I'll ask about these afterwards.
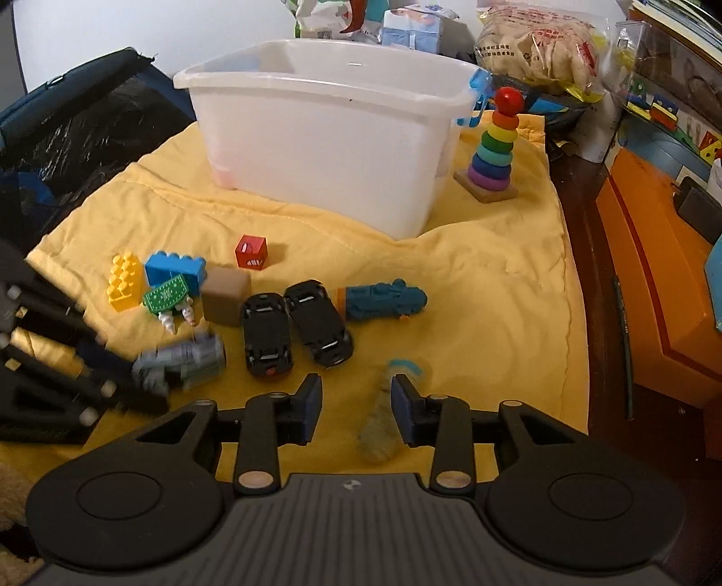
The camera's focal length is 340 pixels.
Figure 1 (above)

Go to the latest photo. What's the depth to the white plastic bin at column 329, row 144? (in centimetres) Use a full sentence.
The range from the camera to the white plastic bin at column 329, row 144 is 23.9 centimetres.
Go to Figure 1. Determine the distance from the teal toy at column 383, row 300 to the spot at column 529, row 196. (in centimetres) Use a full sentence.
The distance from the teal toy at column 383, row 300 to the spot at column 529, row 196 is 24.2 centimetres.
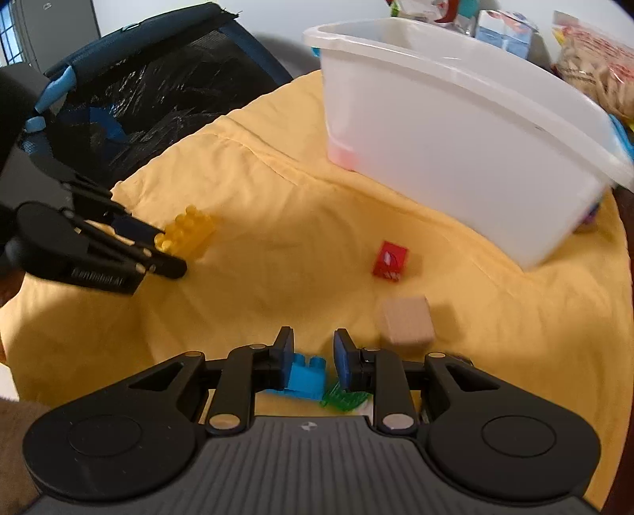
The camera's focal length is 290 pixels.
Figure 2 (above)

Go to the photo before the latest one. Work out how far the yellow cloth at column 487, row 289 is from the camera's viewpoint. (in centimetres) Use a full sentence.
The distance between the lens and the yellow cloth at column 487, row 289 is 25.1 centimetres.
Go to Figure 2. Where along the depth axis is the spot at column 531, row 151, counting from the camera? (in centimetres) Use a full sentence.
Seen from the camera, the spot at column 531, row 151 lies at a depth of 14.0 centimetres.
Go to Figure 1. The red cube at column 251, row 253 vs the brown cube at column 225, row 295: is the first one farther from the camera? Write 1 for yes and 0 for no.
1
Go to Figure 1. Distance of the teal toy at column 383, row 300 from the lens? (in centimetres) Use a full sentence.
The estimated depth of the teal toy at column 383, row 300 from the camera is 23.0 centimetres.
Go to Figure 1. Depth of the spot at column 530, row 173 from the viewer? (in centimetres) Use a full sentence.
The range from the camera to the spot at column 530, row 173 is 36.5 centimetres.
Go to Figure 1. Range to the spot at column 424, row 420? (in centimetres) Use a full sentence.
In camera coordinates, the spot at column 424, row 420 has a depth of 9.4 centimetres.
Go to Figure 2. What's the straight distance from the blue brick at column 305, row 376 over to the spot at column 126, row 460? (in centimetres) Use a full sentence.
The distance separating the blue brick at column 305, row 376 and the spot at column 126, row 460 is roughly 12.0 centimetres.
